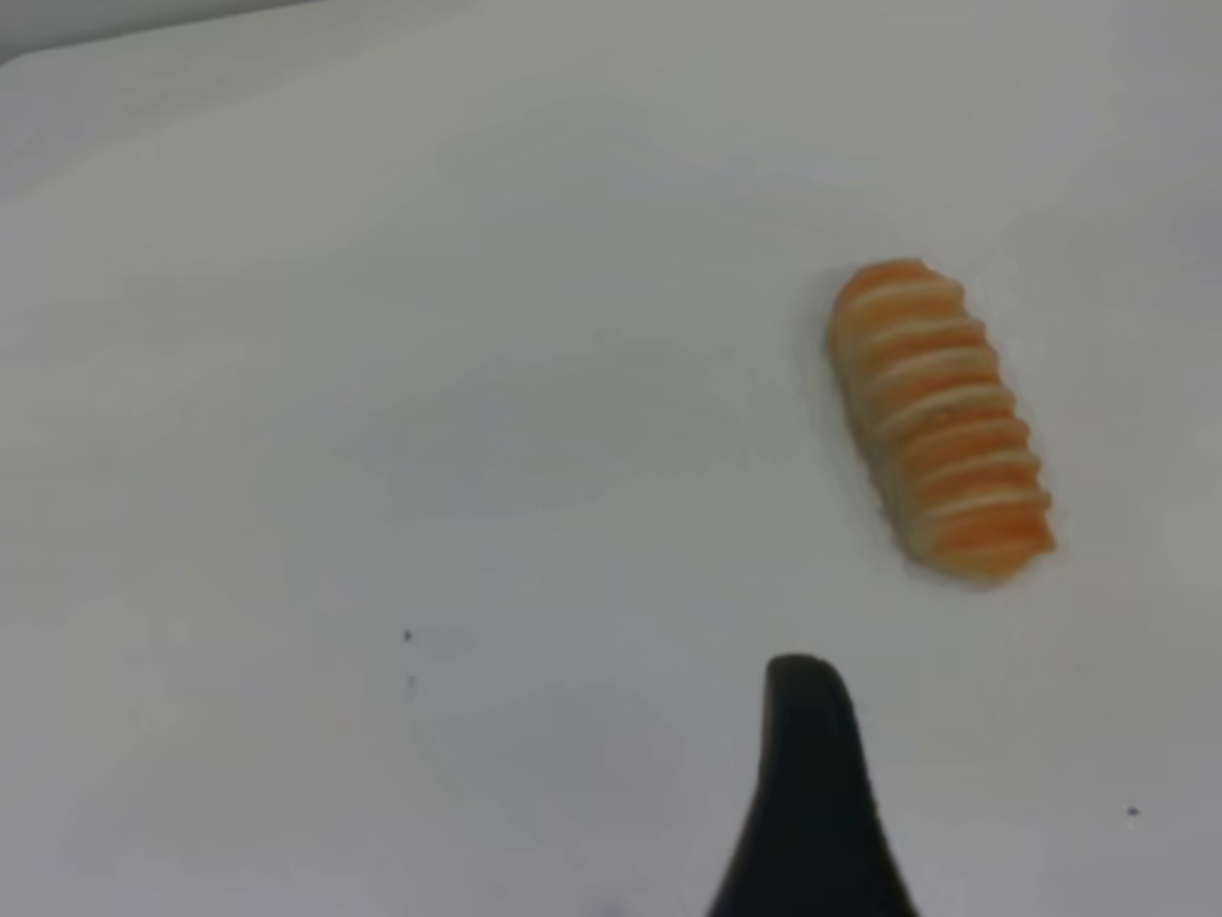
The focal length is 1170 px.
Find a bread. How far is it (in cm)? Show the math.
Pixel: (940, 419)
Edge pixels: (869, 267), (1003, 579)
Size in pixels = √((1003 − 869)² + (579 − 267)²) = 340 px
Physical size ≈ 13.8 cm
Depth = focal length × physical size / size in pixels = 1170 × 13.8 / 340 = 47.5 cm
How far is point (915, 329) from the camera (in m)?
0.470
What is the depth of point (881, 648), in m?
0.459
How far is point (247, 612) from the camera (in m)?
0.484
